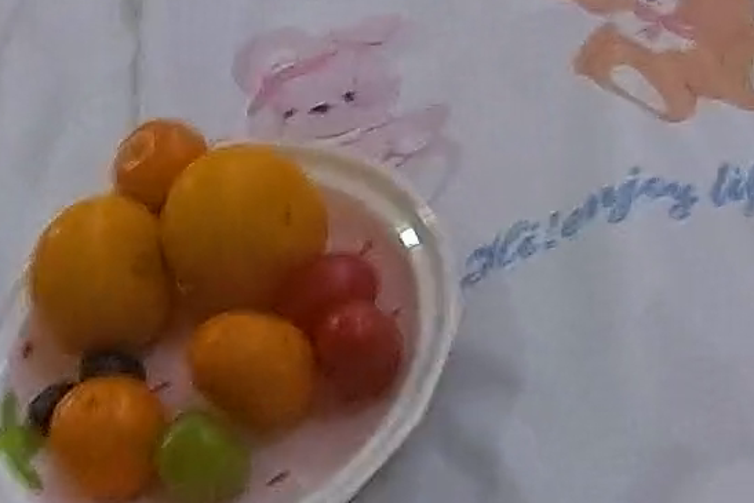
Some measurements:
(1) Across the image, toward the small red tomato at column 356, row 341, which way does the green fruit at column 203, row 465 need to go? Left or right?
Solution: right
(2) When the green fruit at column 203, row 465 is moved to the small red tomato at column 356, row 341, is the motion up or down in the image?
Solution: up
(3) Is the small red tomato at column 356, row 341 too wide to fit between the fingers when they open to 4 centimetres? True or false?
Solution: false
